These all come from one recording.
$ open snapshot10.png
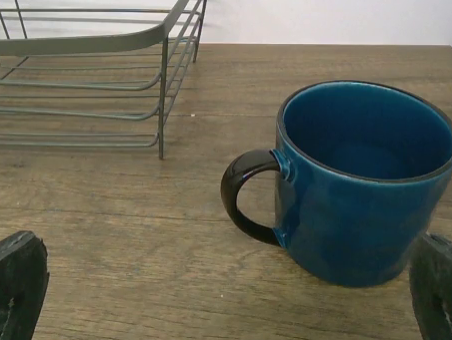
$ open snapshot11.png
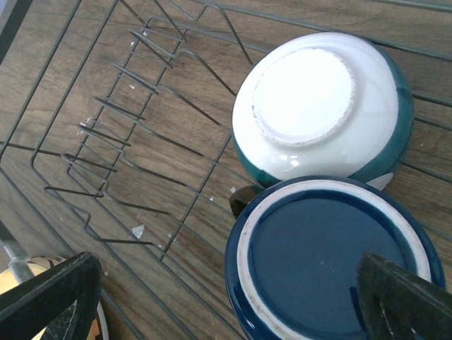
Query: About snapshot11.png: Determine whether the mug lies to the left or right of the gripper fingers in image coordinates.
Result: Right.
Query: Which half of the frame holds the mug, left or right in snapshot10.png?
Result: Right.
